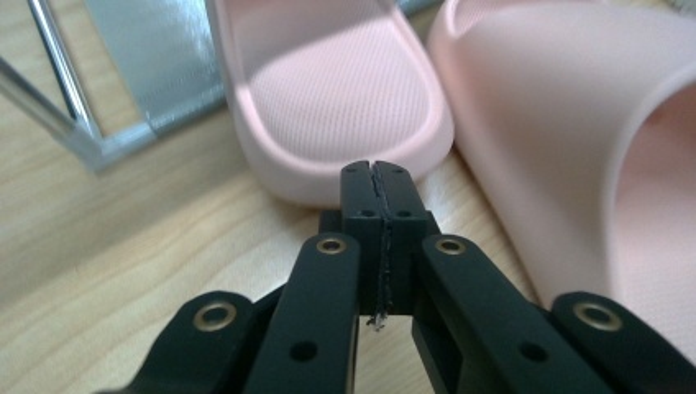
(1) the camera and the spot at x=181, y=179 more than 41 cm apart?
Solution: No
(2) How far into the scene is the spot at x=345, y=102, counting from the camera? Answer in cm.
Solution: Approximately 15.4 cm
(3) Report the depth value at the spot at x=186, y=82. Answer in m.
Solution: Approximately 0.198 m
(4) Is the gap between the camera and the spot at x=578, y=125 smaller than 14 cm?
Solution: Yes
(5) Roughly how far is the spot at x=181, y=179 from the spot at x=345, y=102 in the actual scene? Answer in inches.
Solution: Approximately 3.5 in
